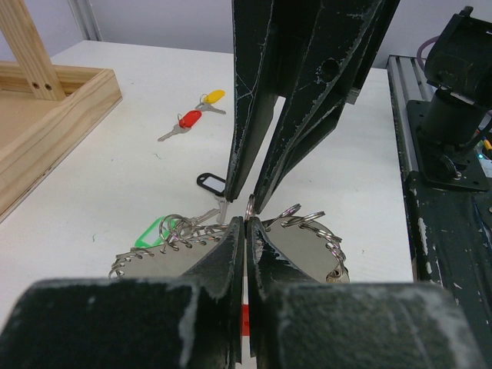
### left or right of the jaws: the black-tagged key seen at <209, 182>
From what I can see, left.

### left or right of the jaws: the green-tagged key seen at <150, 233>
From what I can see, left.

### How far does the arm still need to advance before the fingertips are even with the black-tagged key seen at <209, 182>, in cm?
14.6 cm more.

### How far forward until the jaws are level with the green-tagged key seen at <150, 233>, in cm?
The green-tagged key seen at <150, 233>: 7.5 cm.

